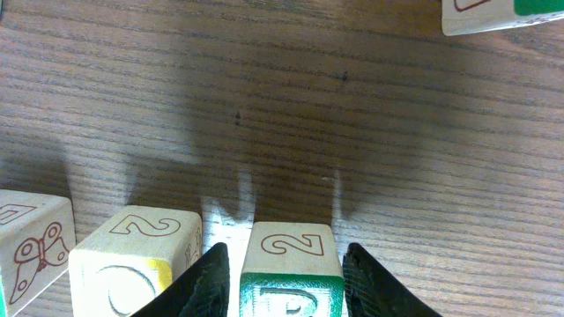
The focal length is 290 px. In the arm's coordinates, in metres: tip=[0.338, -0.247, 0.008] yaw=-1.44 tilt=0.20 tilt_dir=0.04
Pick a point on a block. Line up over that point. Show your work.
Block: pixel (38, 240)
Spot straight below the gripper: (281, 260)
Error right in the image ≈ -0.081 m
Error up in the image ≈ 0.006 m
Image right, in the arm's axes = (cos(yaw), sin(yaw)) = (cos(-1.44), sin(-1.44)) = (0.130, -0.991)
Image up, in the arm's axes = (-sin(yaw), cos(yaw)) = (0.991, 0.130)
Move = error right × image right + error up × image up = -0.081 × (0.130, -0.991) + 0.006 × (0.991, 0.130) = (-0.005, 0.081) m
Target = tip + move = (0.338, -0.247) + (-0.005, 0.081) = (0.333, -0.166) m
Distance to move = √((-0.005)² + 0.081²) = 0.081 m
Already lined up (within 0.02 m)? 0.081 ≥ 0.02, so no
